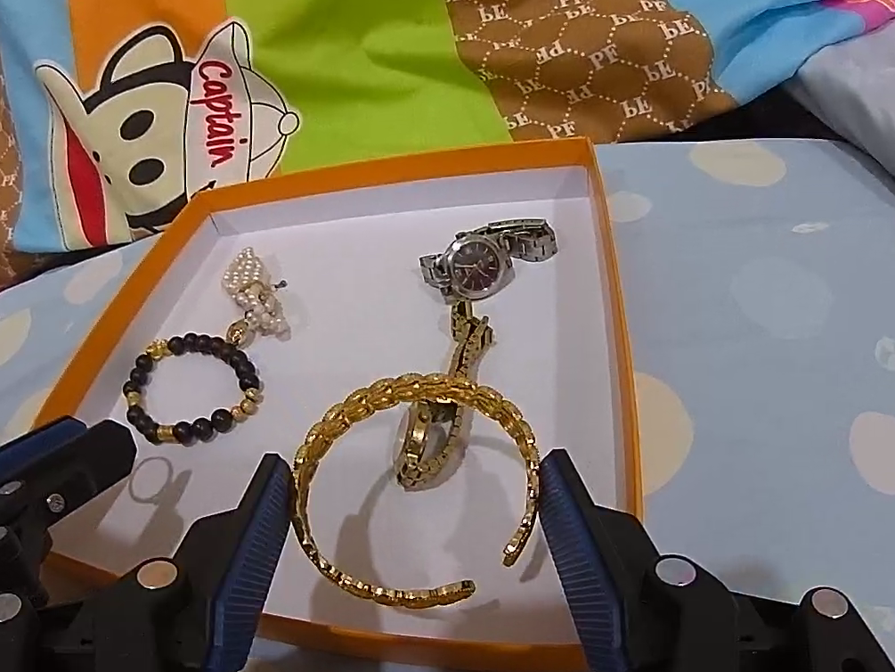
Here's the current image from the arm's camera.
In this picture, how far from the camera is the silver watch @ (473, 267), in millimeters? 207 mm
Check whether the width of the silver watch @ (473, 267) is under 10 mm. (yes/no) no
